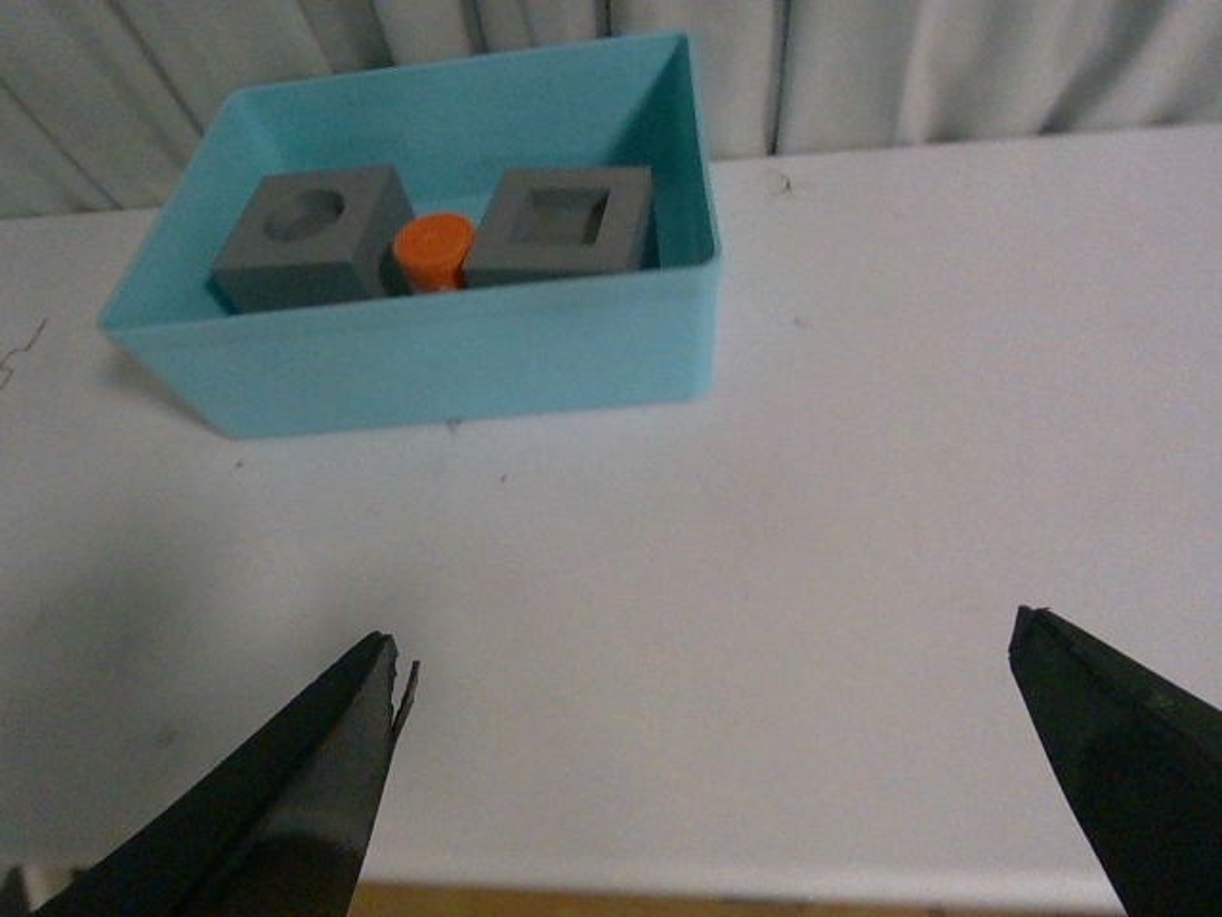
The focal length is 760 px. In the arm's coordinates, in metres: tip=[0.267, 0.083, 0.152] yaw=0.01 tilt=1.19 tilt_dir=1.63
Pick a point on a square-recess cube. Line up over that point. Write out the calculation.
Square-recess cube: pixel (554, 224)
Going straight down, the gripper lands at: (711, 915)
Gap right in the picture ~ -0.061 m
Gap up in the picture ~ 0.327 m
Picture right, in the arm's axes = (cos(yaw), sin(yaw)) = (cos(0.01), sin(0.01)) = (1.000, 0.010)
Picture up, in the arm's axes = (-sin(yaw), cos(yaw)) = (-0.010, 1.000)
Move = gap right * picture right + gap up * picture up = -0.061 * (1.000, 0.010) + 0.327 * (-0.010, 1.000) = (-0.064, 0.326) m
Goal = tip + move = (0.267, 0.083) + (-0.064, 0.326) = (0.203, 0.409) m
Length of the move = sqrt((-0.064)**2 + 0.326**2) = 0.332 m
Lined up already (within 0.02 m)? 0.332 >= 0.02, so no
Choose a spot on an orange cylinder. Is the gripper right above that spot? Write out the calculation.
Orange cylinder: pixel (430, 247)
Going straight down, the gripper lands at: (711, 915)
Gap right in the picture ~ -0.127 m
Gap up in the picture ~ 0.304 m
Picture right, in the arm's axes = (cos(yaw), sin(yaw)) = (cos(0.01), sin(0.01)) = (1.000, 0.010)
Picture up, in the arm's axes = (-sin(yaw), cos(yaw)) = (-0.010, 1.000)
Move = gap right * picture right + gap up * picture up = -0.127 * (1.000, 0.010) + 0.304 * (-0.010, 1.000) = (-0.130, 0.303) m
Goal = tip + move = (0.267, 0.083) + (-0.130, 0.303) = (0.137, 0.386) m
Length of the move = sqrt((-0.130)**2 + 0.303**2) = 0.330 m
Lined up (within 0.02 m)? 0.330 >= 0.02, so no
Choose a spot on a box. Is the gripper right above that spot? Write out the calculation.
Box: pixel (455, 373)
Going straight down, the gripper lands at: (711, 915)
Gap right in the picture ~ -0.117 m
Gap up in the picture ~ 0.247 m
Picture right, in the arm's axes = (cos(yaw), sin(yaw)) = (cos(0.01), sin(0.01)) = (1.000, 0.010)
Picture up, in the arm's axes = (-sin(yaw), cos(yaw)) = (-0.010, 1.000)
Move = gap right * picture right + gap up * picture up = -0.117 * (1.000, 0.010) + 0.247 * (-0.010, 1.000) = (-0.119, 0.246) m
Goal = tip + move = (0.267, 0.083) + (-0.119, 0.246) = (0.148, 0.329) m
Length of the move = sqrt((-0.119)**2 + 0.246**2) = 0.273 m
Lined up (within 0.02 m)? 0.273 >= 0.02, so no
